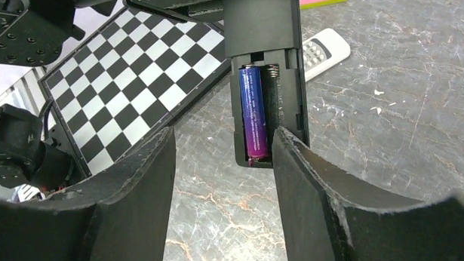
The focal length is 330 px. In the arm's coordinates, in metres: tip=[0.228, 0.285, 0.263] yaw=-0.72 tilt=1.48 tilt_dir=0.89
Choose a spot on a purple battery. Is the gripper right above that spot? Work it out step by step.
Purple battery: pixel (253, 110)
Going straight down, the gripper lands at: (233, 142)
Offset right in the image ≈ 0.013 m
Offset up in the image ≈ 0.009 m
Image right, in the arm's axes = (cos(yaw), sin(yaw)) = (cos(-0.72), sin(-0.72)) = (0.752, -0.659)
Image up, in the arm's axes = (-sin(yaw), cos(yaw)) = (0.659, 0.752)
Move = offset right × image right + offset up × image up = 0.013 × (0.752, -0.659) + 0.009 × (0.659, 0.752) = (0.016, -0.002) m
New position = tip + move = (0.228, 0.285) + (0.016, -0.002) = (0.244, 0.283) m
Length of the move = √(0.016² + (-0.002)²) = 0.016 m
Lined up (within 0.02 m)? 0.016 < 0.02, so yes
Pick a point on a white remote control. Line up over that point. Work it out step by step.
White remote control: pixel (327, 47)
Going straight down, the gripper lands at: (233, 142)
Offset right in the image ≈ 0.058 m
Offset up in the image ≈ 0.232 m
Image right, in the arm's axes = (cos(yaw), sin(yaw)) = (cos(-0.72), sin(-0.72)) = (0.752, -0.659)
Image up, in the arm's axes = (-sin(yaw), cos(yaw)) = (0.659, 0.752)
Move = offset right × image right + offset up × image up = 0.058 × (0.752, -0.659) + 0.232 × (0.659, 0.752) = (0.197, 0.136) m
New position = tip + move = (0.228, 0.285) + (0.197, 0.136) = (0.425, 0.421) m
Length of the move = √(0.197² + 0.136²) = 0.239 m
Lined up to begin with (within 0.02 m)? 0.239 ≥ 0.02, so no
